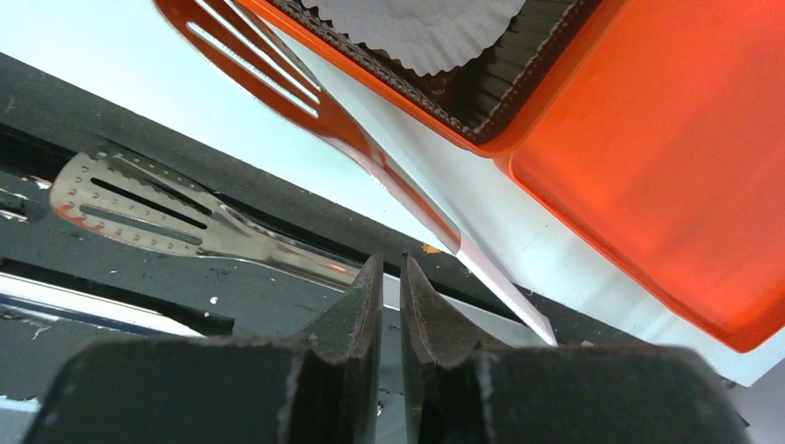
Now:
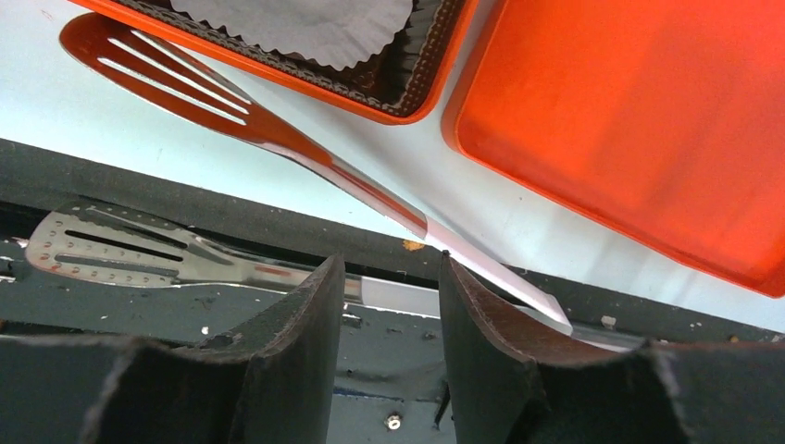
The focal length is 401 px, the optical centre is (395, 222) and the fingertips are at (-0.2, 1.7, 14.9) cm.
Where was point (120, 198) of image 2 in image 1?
[149, 150]
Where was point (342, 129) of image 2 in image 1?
[399, 130]
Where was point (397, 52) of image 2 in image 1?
[480, 68]
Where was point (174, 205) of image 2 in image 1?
[203, 168]
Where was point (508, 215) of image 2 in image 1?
[531, 239]
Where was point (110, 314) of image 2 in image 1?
[120, 270]
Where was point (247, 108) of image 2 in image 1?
[318, 96]
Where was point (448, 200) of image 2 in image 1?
[480, 215]
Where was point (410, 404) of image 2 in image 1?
[394, 396]
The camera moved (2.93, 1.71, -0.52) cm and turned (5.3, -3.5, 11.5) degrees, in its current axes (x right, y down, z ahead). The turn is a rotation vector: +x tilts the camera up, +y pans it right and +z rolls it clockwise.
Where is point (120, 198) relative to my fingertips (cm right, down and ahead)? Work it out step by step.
Same point in image 1: (149, 150)
Lens distortion: small
With the camera's turn undone = (149, 150) rotated by (-5.3, 3.5, -11.5) degrees = (178, 235)
Parallax in x = 178 − 120 = 58 px
Pixels from centre = 178 − 395 = -217 px
Depth = (focal length × move right − pixels from centre × move ahead) ÷ parallax = (401 × 2.93 − (-217) × (-0.52)) ÷ 58 = (1174.93 − 112.84) ÷ 58 = 1062.09 ÷ 58 = 18.3 cm
Right of the camera ≈ -12.7 cm
Down from the camera ≈ -1.1 cm
Offset = (right, down, depth) − fingertips = (-12.7, -1.1, 18.3) − (-0.2, 1.7, 14.9) = (-12.5, -2.8, 3.4) cm
Between the fingers? no
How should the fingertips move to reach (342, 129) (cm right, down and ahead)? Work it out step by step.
Same point in image 1: (399, 130)
Lens distortion: small
With the camera's turn undone = (399, 130) rotated by (-5.3, 3.5, -11.5) degrees = (409, 167)
Parallax in x = 409 − 342 = 67 px
Pixels from centre = 409 − 395 = 14 px
Depth = (focal length × move right − pixels from centre × move ahead) ÷ parallax = (401 × 2.93 − 14 × (-0.52)) ÷ 67 = (1174.93 − (-7.28)) ÷ 67 = 1182.21 ÷ 67 = 17.6 cm
Right of the camera = (x − centre x) × depth ÷ focal length = (342 − 395) × 17.6 ÷ 401 = -2.3 cm
Down from the camera = (y − centre y) × depth ÷ focal length = (129 − 222) × 17.6 ÷ 401 = -4.1 cm
Offset = (right, down, depth) − fingertips = (-2.3, -4.1, 17.6) − (-0.2, 1.7, 14.9) = (-2.1, -5.8, 2.7) cm
Between the fingers? no
